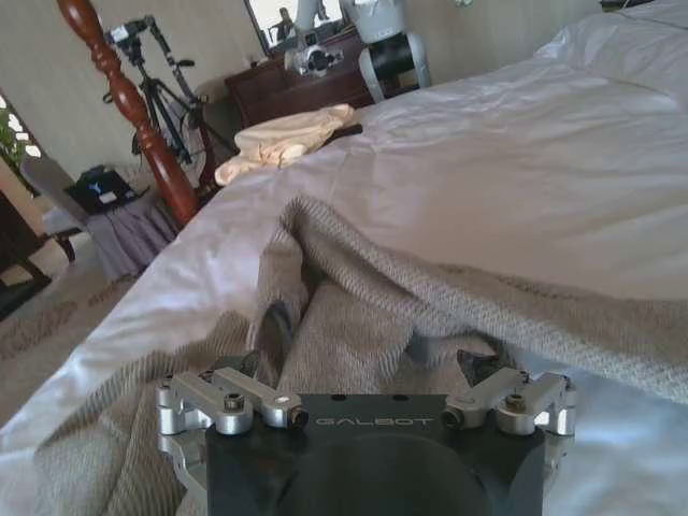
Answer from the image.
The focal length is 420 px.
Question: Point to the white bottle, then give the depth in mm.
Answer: Not in view.

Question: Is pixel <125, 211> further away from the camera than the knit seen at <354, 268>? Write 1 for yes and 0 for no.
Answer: 1

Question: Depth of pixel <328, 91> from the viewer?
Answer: 3010 millimeters.

